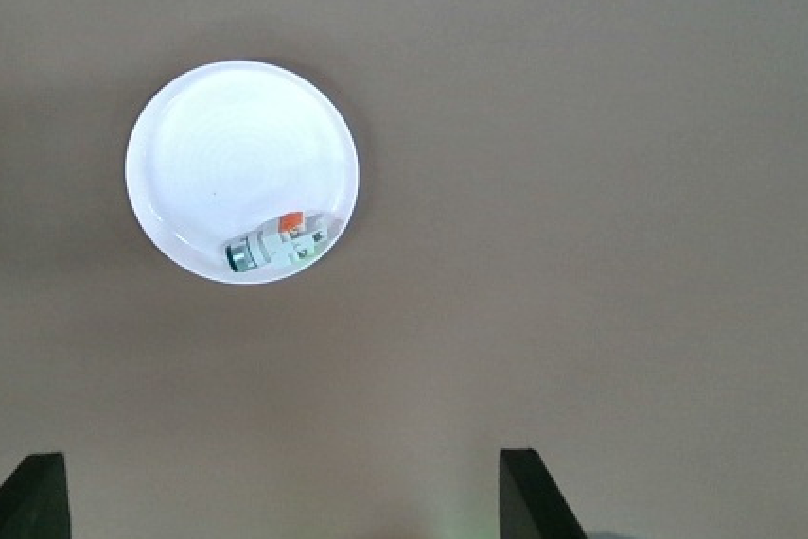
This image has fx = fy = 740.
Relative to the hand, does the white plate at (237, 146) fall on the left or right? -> Easy: left.
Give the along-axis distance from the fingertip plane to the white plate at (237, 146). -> I'd say 432 millimeters.
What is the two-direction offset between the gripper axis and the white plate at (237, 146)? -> Shift 60 millimeters left and 50 millimeters up.
